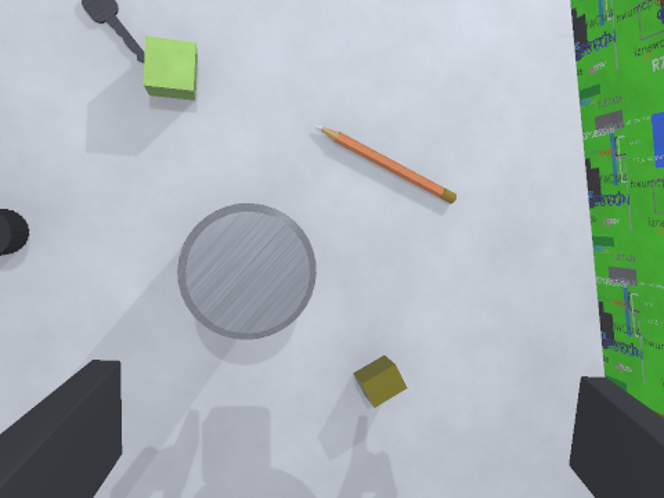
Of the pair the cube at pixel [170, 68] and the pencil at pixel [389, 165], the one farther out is the pencil.
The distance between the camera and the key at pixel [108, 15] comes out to 349 mm.
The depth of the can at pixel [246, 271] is 258 mm.
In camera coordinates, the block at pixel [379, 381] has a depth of 376 mm.
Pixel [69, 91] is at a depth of 350 mm.
